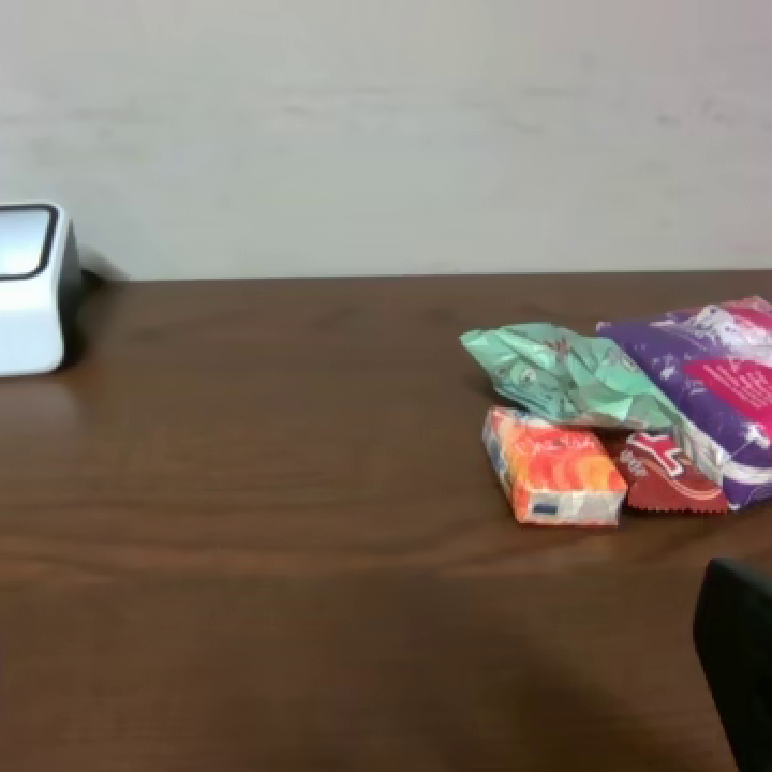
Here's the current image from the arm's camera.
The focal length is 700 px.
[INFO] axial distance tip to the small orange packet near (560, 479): 22 centimetres
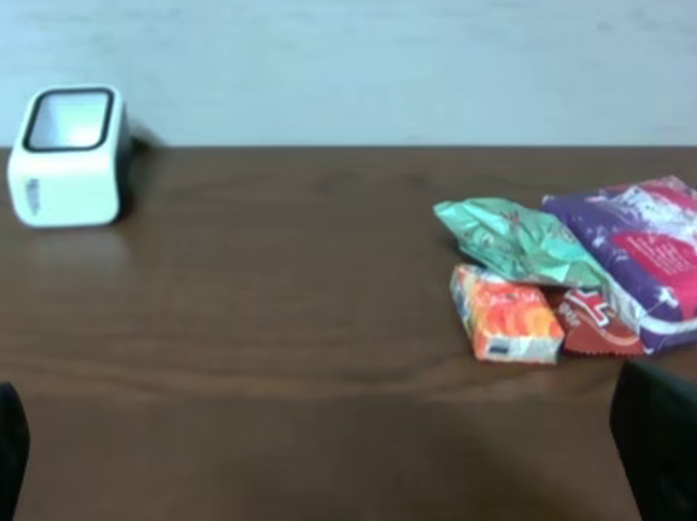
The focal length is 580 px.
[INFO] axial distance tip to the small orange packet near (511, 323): 23 centimetres
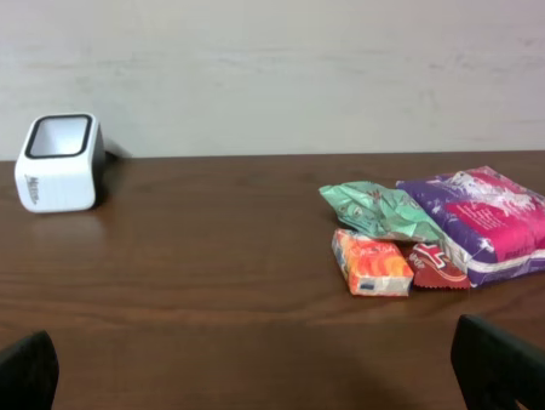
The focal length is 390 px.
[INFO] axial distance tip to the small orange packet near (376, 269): 22 centimetres
